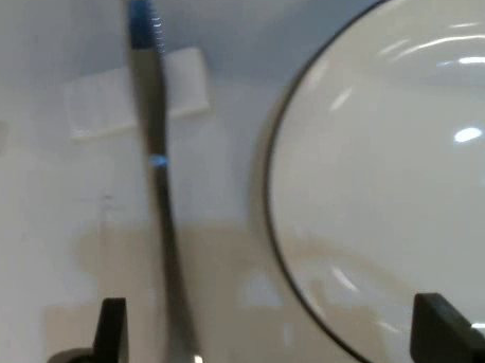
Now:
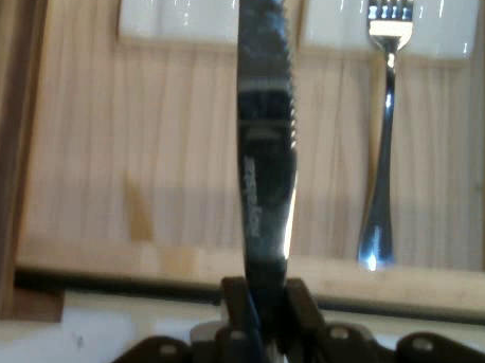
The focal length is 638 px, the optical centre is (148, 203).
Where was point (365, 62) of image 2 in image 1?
out of view
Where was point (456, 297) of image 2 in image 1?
out of view
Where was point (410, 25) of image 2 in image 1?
out of view
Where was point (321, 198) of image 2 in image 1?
out of view
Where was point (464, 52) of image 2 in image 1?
out of view
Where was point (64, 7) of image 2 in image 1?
out of view
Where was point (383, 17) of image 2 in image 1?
out of view
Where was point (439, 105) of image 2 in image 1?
out of view
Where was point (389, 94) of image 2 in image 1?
out of view
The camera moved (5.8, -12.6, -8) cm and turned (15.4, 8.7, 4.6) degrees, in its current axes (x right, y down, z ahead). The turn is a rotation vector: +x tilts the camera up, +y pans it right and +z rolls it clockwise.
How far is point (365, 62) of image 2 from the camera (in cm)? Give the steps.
In image 1: out of view, so can't triangulate
Estimated depth ≈ 41.8 cm
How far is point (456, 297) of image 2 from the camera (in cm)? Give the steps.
In image 1: out of view, so can't triangulate
Estimated depth ≈ 33.1 cm
